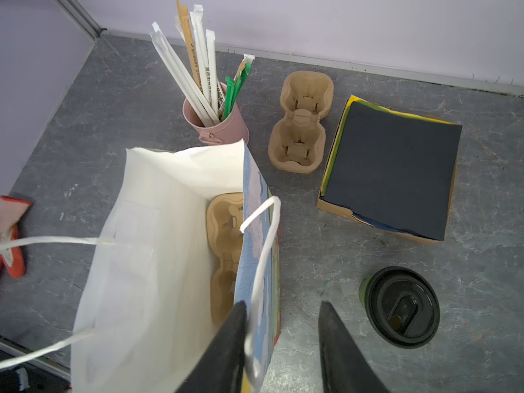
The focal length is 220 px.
[request] Does the width of the black lid exceed 15 centimetres? Return a boolean.
[reply] False
[request] Who's closer to the camera, the black lid or the dark sheet?
[reply] The black lid
[request] how far apart the brown pulp cup carrier at <299, 134> and the black lid at <401, 300>
Give it in centimetres.
[reply] Roughly 31.5 centimetres
